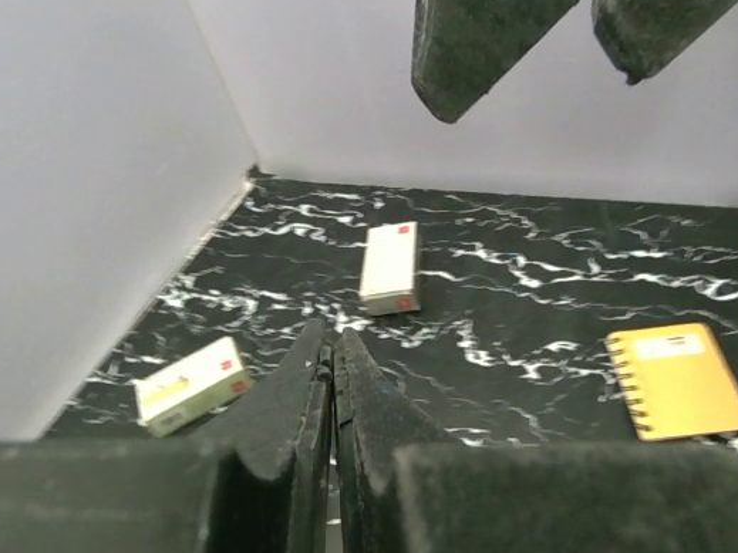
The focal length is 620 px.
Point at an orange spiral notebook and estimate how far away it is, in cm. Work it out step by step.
Position in the image: (686, 398)
Opposite edges: (620, 388), (733, 374)
Apparent size = √((733 − 620)² + (388 − 374)²) = 114 px
Real size ≈ 8.7 cm
Distance = focal length × real size ÷ apparent size = 620 × 8.7 ÷ 114 = 47.3 cm
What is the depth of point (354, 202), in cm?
83.7
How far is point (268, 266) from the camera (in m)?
0.79
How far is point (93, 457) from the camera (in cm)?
3.4
